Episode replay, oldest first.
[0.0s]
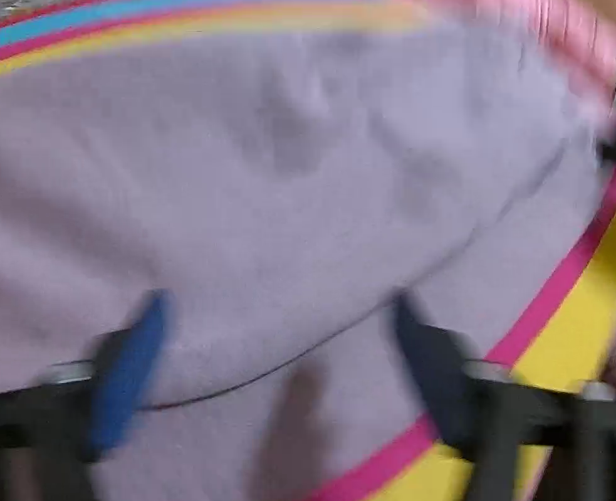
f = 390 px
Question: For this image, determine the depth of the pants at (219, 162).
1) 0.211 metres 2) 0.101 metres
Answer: 1

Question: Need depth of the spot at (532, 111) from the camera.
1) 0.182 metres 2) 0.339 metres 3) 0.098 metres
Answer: 2

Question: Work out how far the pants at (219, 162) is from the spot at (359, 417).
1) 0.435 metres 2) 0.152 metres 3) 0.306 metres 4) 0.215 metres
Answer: 2

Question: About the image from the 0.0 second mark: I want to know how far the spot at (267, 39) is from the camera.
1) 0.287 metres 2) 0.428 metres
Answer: 1

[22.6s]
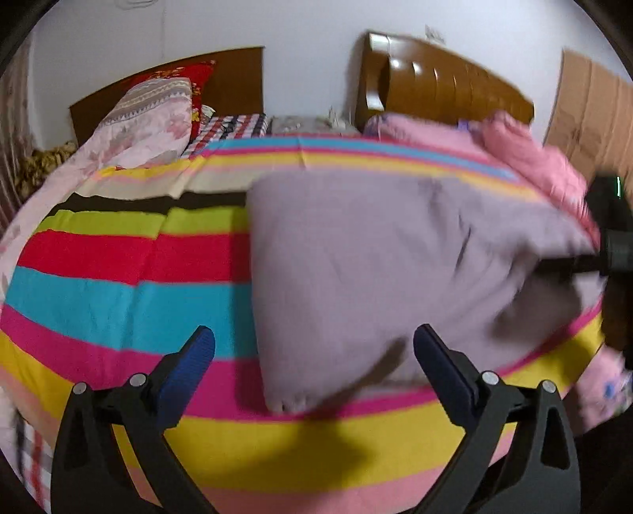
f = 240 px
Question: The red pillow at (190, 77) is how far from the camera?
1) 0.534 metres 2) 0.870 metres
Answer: 2

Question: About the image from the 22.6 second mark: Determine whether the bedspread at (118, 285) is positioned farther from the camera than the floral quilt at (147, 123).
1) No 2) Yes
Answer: 1

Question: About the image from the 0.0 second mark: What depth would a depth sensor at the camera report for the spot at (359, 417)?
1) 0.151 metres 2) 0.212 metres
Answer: 1

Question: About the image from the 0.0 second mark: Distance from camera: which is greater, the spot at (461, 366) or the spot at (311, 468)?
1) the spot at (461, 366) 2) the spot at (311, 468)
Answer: 2

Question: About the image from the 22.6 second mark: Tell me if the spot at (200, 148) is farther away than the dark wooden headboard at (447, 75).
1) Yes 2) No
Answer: 2

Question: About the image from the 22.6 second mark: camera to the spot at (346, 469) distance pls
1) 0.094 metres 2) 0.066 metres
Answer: 1

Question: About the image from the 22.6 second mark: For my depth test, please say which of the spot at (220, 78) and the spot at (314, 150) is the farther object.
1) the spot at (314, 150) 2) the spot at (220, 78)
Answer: 2

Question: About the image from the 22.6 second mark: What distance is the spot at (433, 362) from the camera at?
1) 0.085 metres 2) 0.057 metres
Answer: 1

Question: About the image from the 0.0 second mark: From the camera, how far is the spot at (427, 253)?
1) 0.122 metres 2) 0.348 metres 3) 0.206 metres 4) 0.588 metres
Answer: 3

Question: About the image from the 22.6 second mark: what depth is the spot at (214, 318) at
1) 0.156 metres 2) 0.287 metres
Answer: 1

